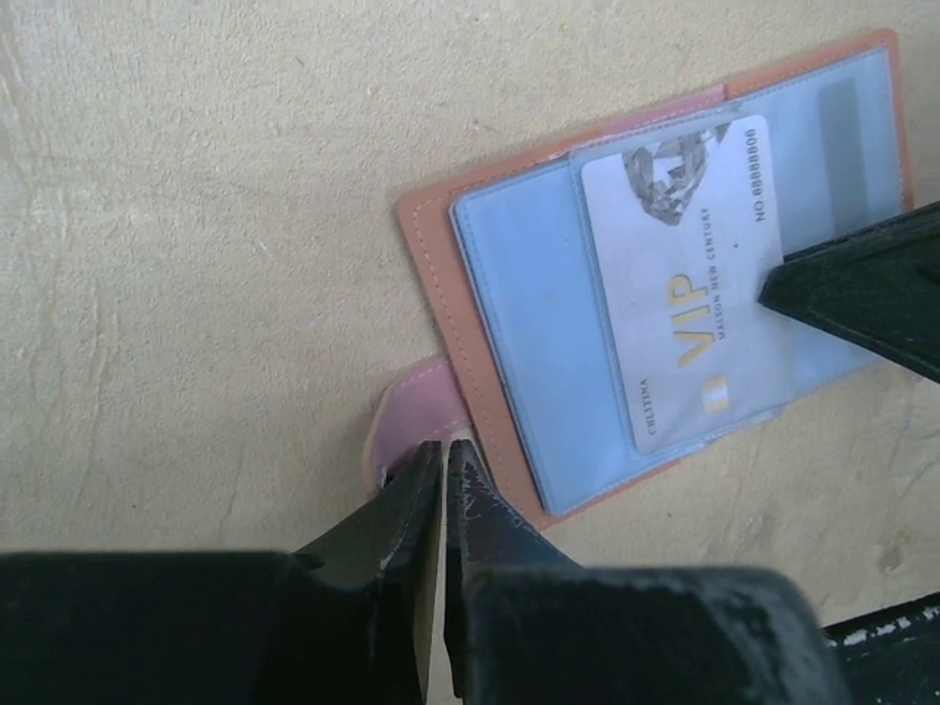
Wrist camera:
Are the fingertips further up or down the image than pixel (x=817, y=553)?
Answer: up
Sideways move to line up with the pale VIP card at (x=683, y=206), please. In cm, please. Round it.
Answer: right 6
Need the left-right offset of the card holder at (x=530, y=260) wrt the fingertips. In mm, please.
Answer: right 22
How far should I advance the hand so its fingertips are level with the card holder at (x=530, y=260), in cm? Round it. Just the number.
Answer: 4
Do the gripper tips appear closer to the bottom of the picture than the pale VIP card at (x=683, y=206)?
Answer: yes
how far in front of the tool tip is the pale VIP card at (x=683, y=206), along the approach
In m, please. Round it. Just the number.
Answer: 0.05
